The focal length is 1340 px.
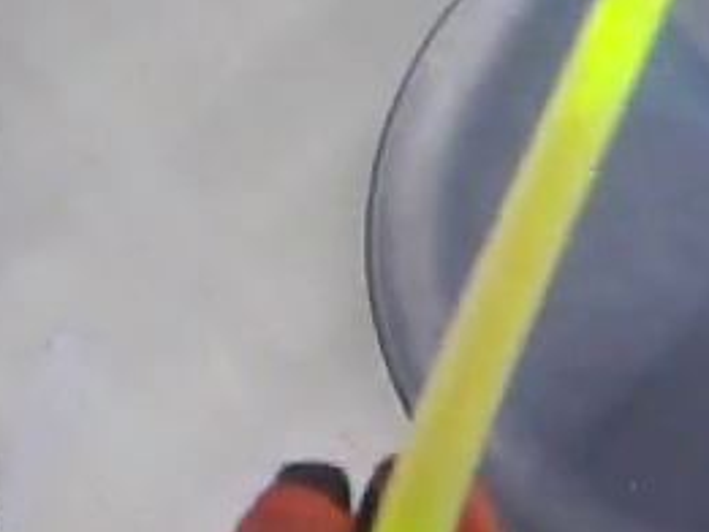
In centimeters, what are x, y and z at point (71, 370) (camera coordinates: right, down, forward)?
(-9.2, 3.4, 44.2)

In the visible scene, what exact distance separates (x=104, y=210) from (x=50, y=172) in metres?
0.032

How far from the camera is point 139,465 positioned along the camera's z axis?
41.7 centimetres

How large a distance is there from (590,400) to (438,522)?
11.07 inches

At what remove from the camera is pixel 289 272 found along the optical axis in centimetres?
43.1

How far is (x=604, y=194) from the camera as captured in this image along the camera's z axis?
1.323 ft

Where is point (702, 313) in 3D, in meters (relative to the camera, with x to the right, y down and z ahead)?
(0.097, 0.013, 0.375)

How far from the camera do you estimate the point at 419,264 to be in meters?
0.403

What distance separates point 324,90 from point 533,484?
16.6cm

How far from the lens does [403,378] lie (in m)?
0.383

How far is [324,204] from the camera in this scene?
1.440ft

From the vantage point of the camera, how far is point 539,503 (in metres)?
0.360

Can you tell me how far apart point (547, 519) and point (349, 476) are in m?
0.257

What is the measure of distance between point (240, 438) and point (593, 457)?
10.9 centimetres

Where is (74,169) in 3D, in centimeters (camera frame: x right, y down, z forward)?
(-10.1, -3.5, 48.4)

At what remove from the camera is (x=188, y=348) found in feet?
1.413

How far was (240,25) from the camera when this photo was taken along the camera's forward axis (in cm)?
49.0

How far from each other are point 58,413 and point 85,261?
2.19 inches
